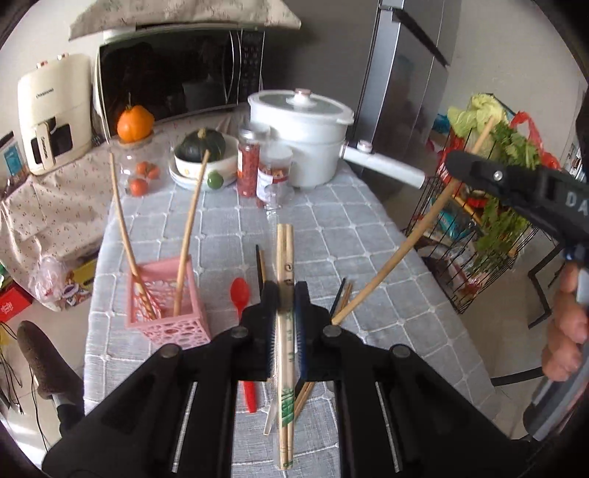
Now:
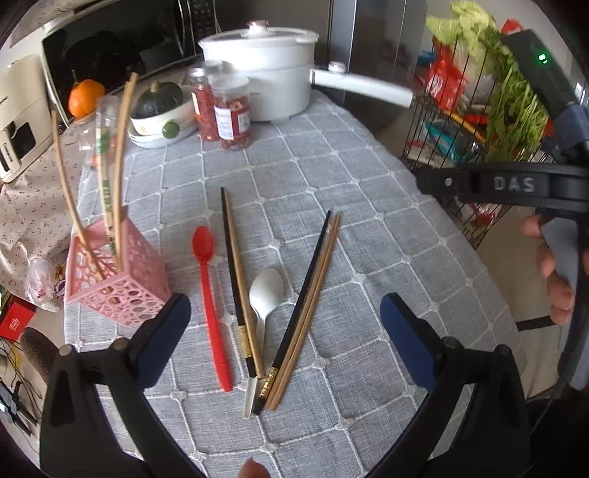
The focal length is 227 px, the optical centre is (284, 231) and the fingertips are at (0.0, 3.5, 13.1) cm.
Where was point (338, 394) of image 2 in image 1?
[339, 419]
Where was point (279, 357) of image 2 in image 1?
[297, 389]
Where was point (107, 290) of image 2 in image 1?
[170, 324]
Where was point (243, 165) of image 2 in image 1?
[275, 227]
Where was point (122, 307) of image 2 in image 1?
[171, 337]
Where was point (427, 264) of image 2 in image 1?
[417, 327]
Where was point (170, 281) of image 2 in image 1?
[208, 319]
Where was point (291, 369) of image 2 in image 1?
[305, 398]
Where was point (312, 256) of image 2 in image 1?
[328, 313]
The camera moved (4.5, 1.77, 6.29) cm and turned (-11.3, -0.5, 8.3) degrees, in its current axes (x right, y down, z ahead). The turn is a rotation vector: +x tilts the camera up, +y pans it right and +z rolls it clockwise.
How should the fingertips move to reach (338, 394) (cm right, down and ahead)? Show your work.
In image 1: (339, 419)
Lens distortion: too large to triangulate
Depth by eye ≈ 16.5 cm
Right of the camera ≈ 5.0 cm
Down from the camera ≈ 15.1 cm
Offset = (right, down, depth) − fingertips = (5.0, 15.1, 16.5) − (0.0, 3.5, 13.1) = (5.0, 11.6, 3.4) cm
Would the fingertips close on that exact spot? no
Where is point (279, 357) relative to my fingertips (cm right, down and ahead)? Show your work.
In image 1: (297, 389)
Lens distortion: too large to triangulate
Depth by eye ≈ 18.6 cm
Right of the camera ≈ -0.5 cm
Down from the camera ≈ 11.6 cm
Offset = (right, down, depth) − fingertips = (-0.5, 11.6, 18.6) − (0.0, 3.5, 13.1) = (-0.5, 8.1, 5.5) cm
Would the fingertips close on that exact spot? no
